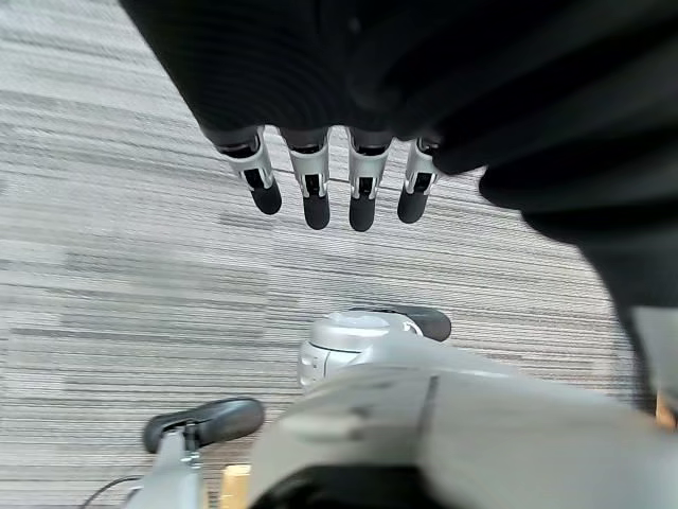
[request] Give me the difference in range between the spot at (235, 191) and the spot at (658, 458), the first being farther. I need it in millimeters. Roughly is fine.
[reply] 447 millimeters
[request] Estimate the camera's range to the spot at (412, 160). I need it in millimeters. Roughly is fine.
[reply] 138 millimeters
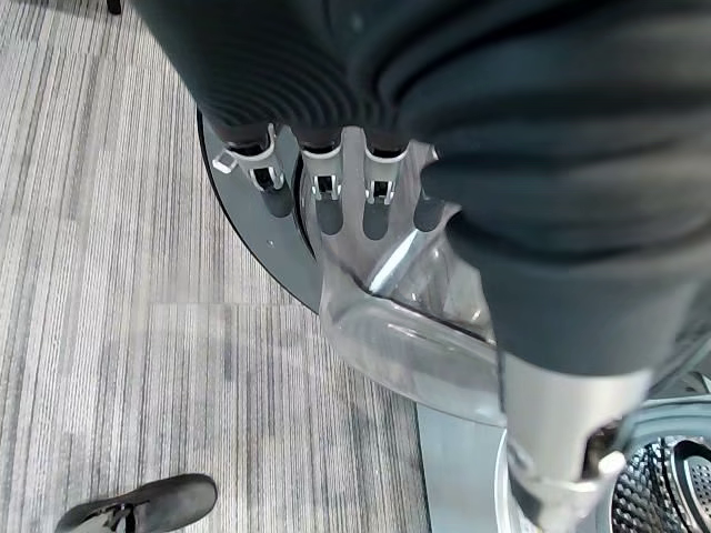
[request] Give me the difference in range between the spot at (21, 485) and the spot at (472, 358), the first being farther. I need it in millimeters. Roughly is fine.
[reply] 223 millimeters
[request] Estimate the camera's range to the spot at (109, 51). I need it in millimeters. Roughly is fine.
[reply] 631 millimeters
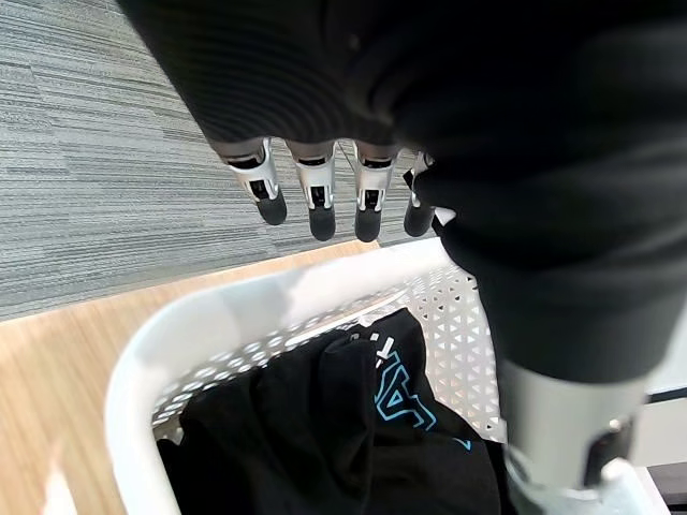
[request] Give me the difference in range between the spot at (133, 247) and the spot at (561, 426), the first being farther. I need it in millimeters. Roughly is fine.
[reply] 566 millimeters
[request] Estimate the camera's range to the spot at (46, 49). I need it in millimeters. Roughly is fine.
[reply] 670 millimeters
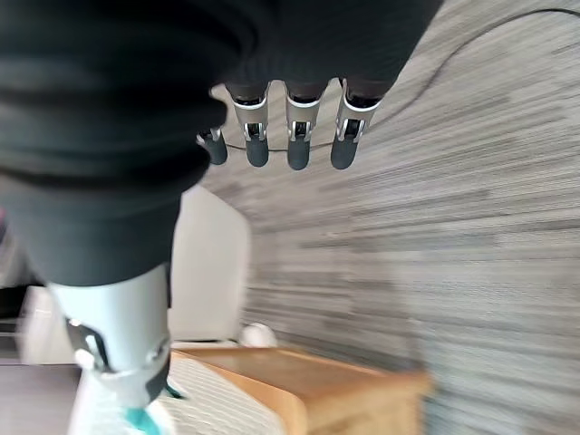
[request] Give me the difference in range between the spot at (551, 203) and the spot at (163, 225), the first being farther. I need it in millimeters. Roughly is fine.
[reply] 450 millimeters
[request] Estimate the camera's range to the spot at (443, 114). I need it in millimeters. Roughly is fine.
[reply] 704 millimeters
